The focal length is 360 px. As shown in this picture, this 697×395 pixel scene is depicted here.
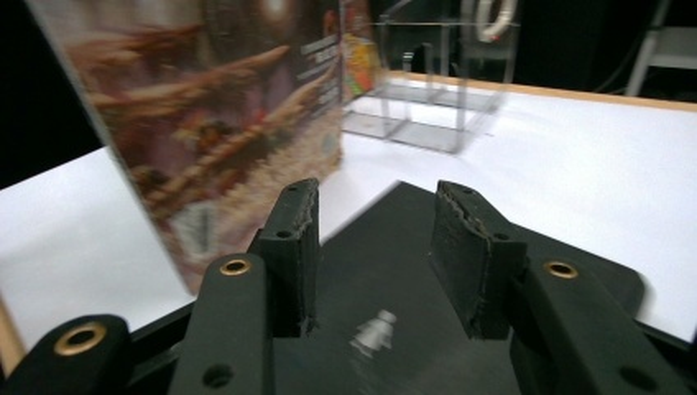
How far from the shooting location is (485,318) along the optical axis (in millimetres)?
77

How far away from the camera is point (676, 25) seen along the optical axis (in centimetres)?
135.5

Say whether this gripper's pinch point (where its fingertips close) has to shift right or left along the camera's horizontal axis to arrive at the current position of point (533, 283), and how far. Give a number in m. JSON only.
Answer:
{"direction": "right", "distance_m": 0.026}

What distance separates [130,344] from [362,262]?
0.148m

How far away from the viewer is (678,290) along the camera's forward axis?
20.0cm

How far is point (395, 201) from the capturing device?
24.0 centimetres

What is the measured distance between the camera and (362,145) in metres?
0.385

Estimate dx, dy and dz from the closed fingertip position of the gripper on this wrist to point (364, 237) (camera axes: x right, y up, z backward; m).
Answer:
(0.001, -0.018, -0.104)

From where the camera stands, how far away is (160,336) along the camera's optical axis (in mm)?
65

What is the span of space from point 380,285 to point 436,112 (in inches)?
11.43

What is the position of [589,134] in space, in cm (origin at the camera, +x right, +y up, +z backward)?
(23.1, 6.0, -34.0)

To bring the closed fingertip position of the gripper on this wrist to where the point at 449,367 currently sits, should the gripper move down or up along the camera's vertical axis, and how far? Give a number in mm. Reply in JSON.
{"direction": "down", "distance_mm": 64}

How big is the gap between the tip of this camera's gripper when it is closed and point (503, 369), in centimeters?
8.8

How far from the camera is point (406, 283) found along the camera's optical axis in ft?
0.604

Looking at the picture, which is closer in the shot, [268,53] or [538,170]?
[268,53]

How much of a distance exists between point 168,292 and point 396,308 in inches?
6.87

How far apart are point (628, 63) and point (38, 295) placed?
2.092 metres

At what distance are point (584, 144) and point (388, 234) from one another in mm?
235

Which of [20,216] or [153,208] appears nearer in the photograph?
[153,208]

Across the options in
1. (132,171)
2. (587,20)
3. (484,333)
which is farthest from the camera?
(587,20)

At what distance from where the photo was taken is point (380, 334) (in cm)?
16.3

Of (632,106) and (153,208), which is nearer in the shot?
(153,208)

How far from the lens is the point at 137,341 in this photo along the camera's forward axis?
6.2 cm

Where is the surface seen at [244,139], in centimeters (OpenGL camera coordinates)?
(-6.9, 3.9, -23.8)

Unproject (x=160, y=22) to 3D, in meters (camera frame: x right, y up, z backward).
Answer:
(-0.091, 0.085, -0.172)

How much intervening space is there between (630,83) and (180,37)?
1852 millimetres

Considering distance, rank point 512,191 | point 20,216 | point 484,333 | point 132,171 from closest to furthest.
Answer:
point 484,333 < point 132,171 < point 512,191 < point 20,216
